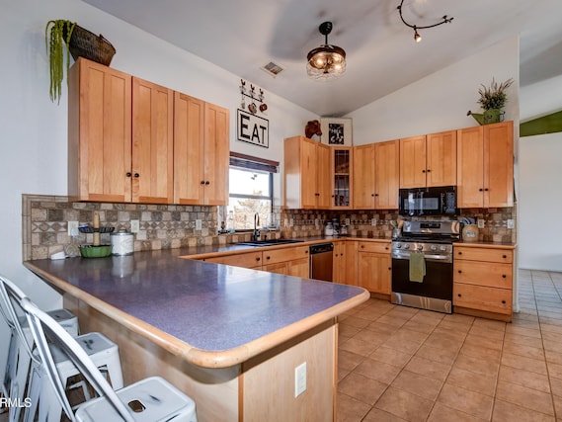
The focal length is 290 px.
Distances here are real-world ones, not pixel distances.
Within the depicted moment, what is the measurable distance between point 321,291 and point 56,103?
240cm

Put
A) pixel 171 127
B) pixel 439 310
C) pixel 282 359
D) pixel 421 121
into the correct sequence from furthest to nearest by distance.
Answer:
1. pixel 421 121
2. pixel 439 310
3. pixel 171 127
4. pixel 282 359

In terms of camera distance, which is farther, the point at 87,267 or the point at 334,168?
the point at 334,168

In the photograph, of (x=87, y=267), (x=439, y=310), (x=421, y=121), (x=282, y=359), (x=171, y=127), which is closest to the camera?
(x=282, y=359)

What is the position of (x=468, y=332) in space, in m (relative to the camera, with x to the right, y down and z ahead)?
(1.99, 1.29, 3.11)

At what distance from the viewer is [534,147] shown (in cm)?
650

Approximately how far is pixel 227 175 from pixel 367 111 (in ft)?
10.3

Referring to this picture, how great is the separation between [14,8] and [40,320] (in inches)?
96.0

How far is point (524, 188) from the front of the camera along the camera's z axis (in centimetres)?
664

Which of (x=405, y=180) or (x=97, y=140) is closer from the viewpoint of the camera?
(x=97, y=140)

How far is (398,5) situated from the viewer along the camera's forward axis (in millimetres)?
2825

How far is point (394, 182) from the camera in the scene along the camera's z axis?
441 centimetres

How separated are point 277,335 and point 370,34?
3.43 meters

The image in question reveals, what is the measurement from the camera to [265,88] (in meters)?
4.00

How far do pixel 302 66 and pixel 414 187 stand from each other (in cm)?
228

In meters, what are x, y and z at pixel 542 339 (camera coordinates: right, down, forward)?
(2.60, 1.28, 2.94)

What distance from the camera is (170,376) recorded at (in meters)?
1.14

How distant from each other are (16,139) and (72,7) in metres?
1.14

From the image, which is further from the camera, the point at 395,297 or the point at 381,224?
the point at 381,224

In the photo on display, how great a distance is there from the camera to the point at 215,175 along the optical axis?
2914 millimetres

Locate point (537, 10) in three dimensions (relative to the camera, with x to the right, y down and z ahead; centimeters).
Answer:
(285, -223, 327)

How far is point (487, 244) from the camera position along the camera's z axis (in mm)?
3540

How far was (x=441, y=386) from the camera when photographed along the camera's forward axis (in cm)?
211
